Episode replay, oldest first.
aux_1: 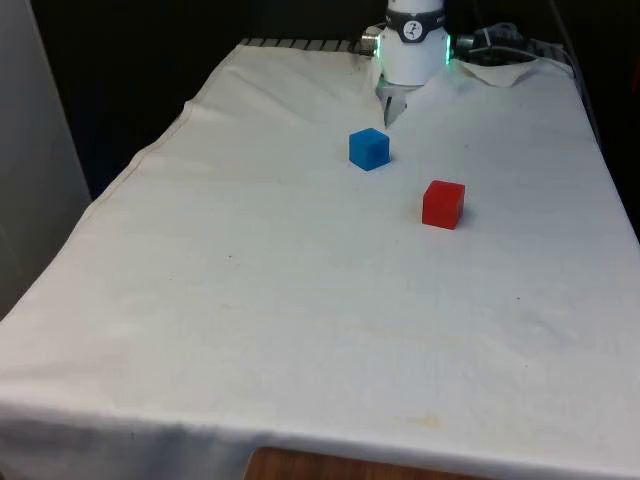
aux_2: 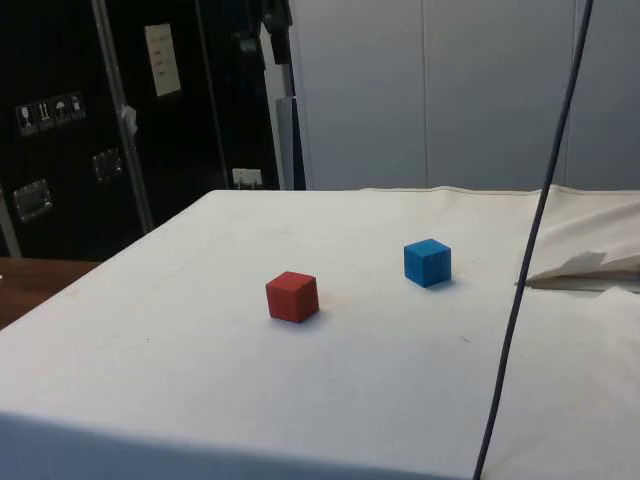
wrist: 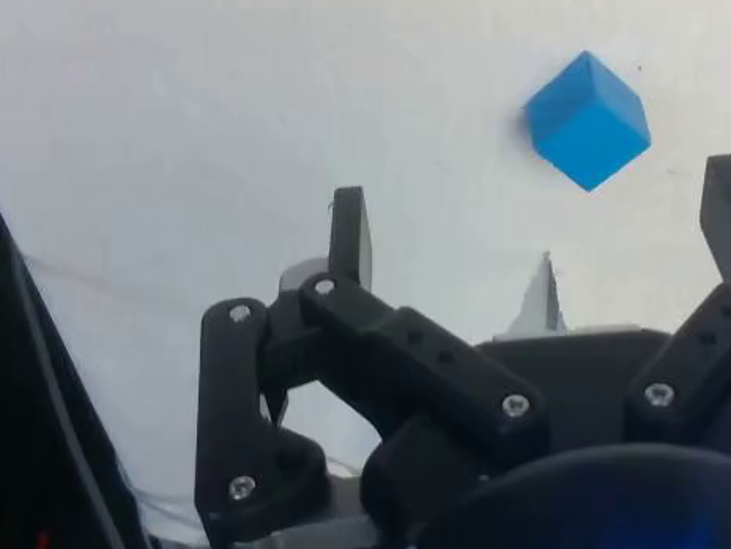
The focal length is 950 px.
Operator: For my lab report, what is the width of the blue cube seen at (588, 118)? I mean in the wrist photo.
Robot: 7 cm
